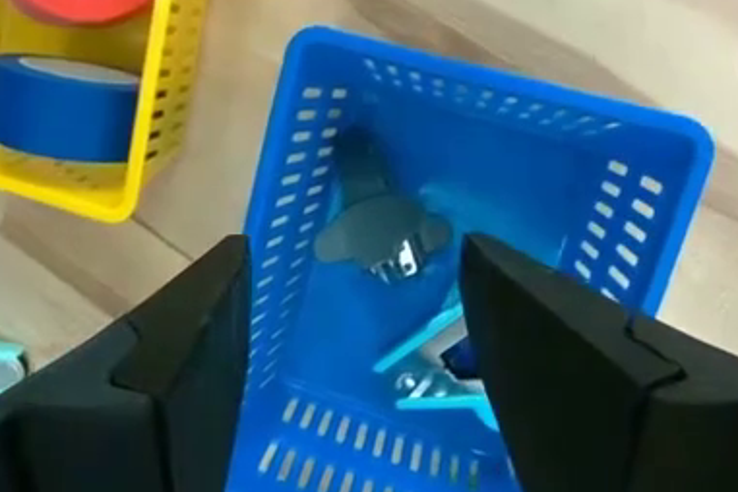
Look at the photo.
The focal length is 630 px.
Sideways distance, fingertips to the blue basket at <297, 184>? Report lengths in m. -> 0.015 m to the left
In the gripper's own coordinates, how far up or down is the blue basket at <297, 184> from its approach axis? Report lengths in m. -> 0.023 m down
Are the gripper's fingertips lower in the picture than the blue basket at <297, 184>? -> yes
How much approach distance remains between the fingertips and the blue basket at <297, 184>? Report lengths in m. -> 0.096 m
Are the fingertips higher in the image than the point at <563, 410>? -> yes
